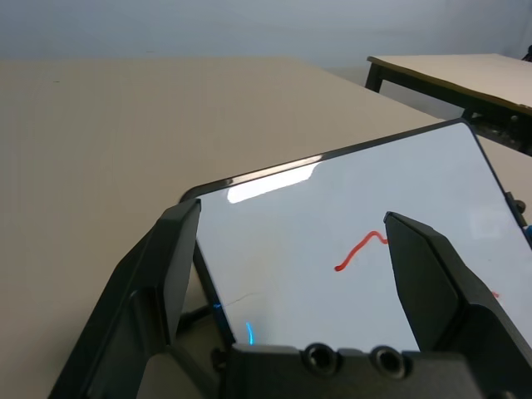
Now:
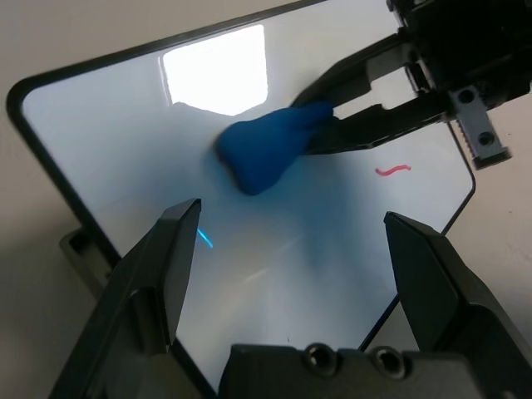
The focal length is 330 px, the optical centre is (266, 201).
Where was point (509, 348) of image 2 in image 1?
on the gripper
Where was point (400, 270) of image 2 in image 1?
on the gripper
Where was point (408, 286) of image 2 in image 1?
on the gripper
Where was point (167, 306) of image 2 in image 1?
on the gripper
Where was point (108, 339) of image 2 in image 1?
on the gripper
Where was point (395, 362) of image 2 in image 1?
on the gripper
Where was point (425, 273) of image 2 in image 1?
on the gripper
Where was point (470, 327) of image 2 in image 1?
on the gripper
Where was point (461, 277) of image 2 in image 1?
on the gripper
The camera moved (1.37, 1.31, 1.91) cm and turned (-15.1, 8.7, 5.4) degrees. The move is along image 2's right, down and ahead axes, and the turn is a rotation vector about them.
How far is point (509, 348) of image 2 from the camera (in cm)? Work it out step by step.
Same point in image 1: it moves with the camera, so can't triangulate
Depth ≈ 7.0 cm
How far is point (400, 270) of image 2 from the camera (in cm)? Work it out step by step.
Same point in image 1: it moves with the camera, so can't triangulate
Depth ≈ 11.1 cm
